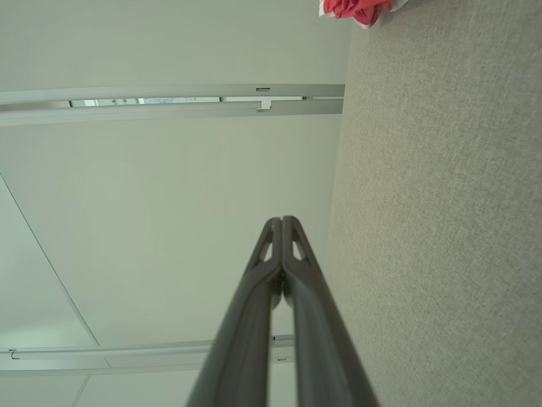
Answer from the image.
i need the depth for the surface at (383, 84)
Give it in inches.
Approx. 11 in.
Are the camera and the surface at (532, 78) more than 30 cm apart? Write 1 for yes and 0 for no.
0
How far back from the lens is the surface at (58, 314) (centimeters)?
Approx. 104 cm.
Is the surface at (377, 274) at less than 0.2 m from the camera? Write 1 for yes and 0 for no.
0
